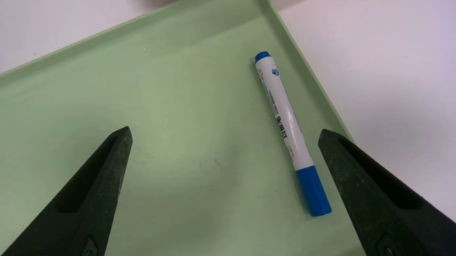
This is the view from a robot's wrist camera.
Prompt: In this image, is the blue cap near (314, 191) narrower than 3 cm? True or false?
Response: True

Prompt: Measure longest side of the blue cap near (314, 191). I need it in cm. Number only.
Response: 3.8

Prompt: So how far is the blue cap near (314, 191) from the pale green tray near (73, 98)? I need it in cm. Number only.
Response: 22.4

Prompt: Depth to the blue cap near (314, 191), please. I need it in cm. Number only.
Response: 19.6

